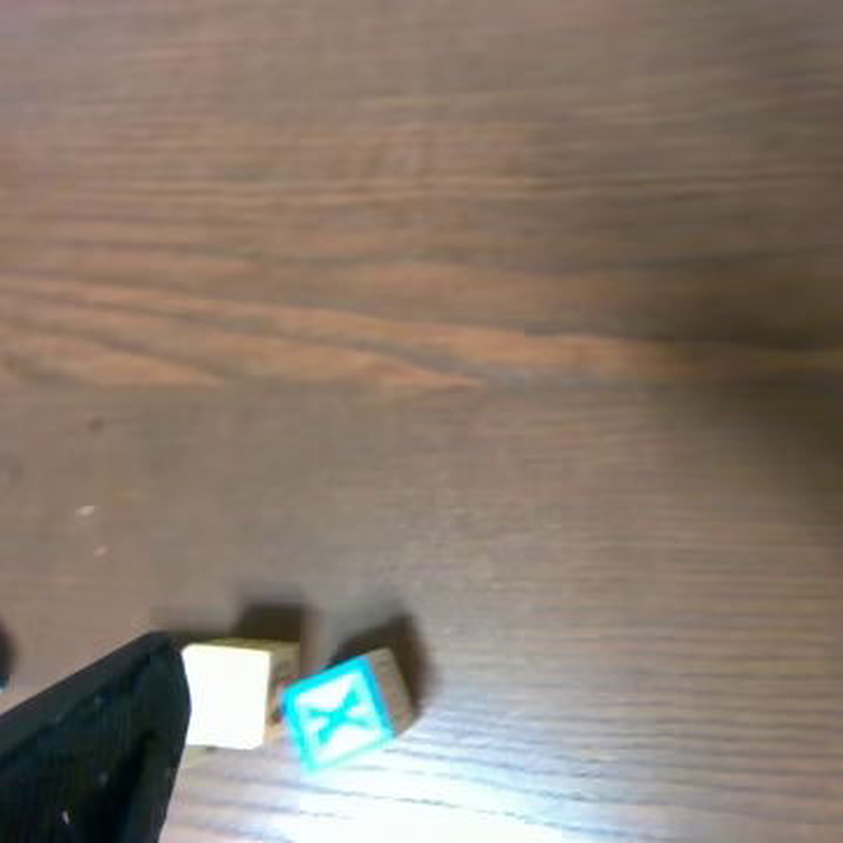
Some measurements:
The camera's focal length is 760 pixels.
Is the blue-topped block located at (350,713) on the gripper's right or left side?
Left.
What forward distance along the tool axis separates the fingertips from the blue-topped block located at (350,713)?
About 4.3 in.
